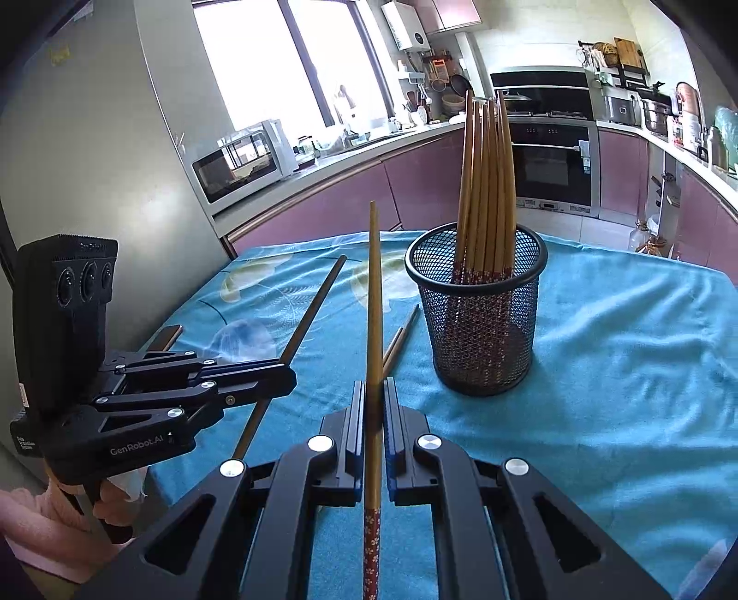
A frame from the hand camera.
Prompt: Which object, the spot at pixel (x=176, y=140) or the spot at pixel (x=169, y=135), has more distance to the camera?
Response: the spot at pixel (x=176, y=140)

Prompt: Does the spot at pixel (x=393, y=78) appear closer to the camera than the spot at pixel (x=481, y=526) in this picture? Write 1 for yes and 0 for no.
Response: 0

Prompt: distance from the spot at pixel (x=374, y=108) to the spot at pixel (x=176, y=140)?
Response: approximately 164.3 cm

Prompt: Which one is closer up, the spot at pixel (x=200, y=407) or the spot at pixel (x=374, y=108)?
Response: the spot at pixel (x=200, y=407)

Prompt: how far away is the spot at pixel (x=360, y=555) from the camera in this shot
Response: approximately 12.6 cm

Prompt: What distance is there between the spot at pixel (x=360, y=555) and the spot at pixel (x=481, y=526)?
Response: approximately 12.8 cm

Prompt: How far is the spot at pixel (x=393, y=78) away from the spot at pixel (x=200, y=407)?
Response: approximately 256.7 cm

